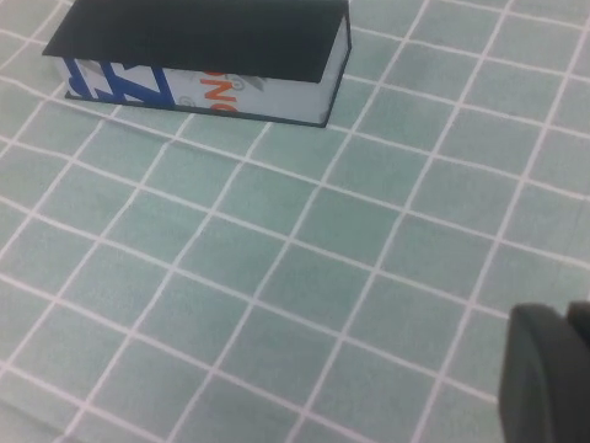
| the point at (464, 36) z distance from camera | 473 mm. |
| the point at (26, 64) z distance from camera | 498 mm. |
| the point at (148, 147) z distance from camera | 438 mm. |
